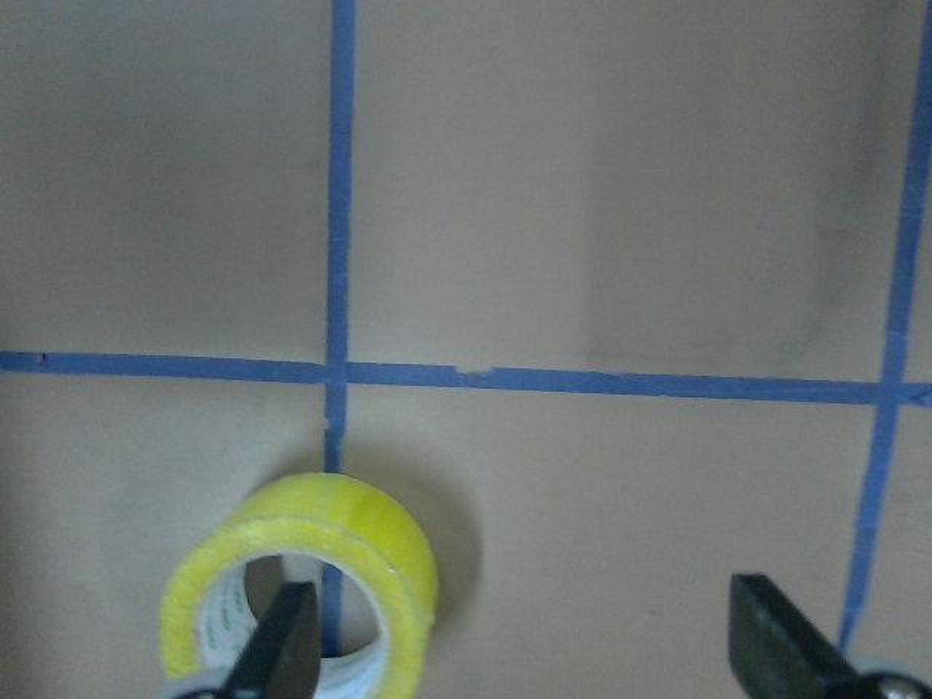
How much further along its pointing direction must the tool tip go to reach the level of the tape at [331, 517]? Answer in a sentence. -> The gripper's remaining advance to be level with the tape at [331, 517] is 11.2 cm.
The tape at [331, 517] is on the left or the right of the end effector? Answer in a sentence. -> The tape at [331, 517] lies to the gripper's left.
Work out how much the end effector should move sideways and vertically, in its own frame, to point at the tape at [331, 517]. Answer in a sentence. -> The in-plane displacement from the gripper axis to the tape at [331, 517] amounts to 6.9 cm to the left and 2.1 cm down.
